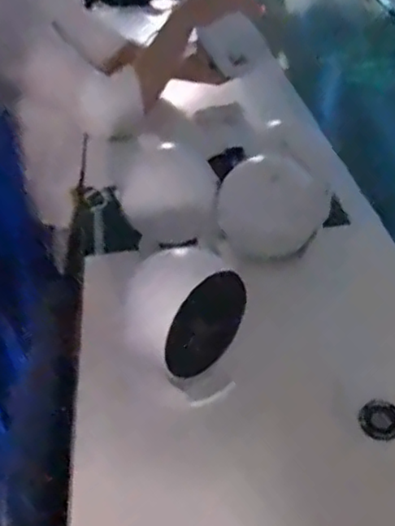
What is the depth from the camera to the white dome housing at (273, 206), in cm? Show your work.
Edges: (217, 206), (330, 206)
True span across the view: about 13.4 cm
Span in pixels = 330 - 217 = 113 px
Focal length: about 640 px
Depth = focal length * true span / span in pixels = 640 * 13.4 / 113 = 75.9 cm
